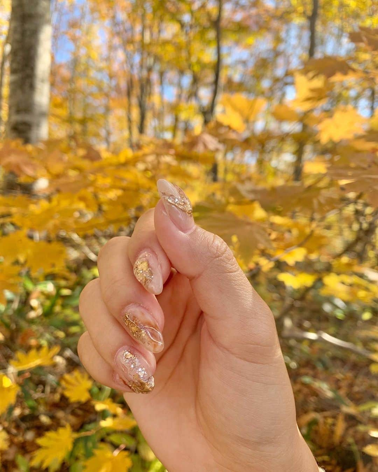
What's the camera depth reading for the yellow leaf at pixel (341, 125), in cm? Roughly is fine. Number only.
60
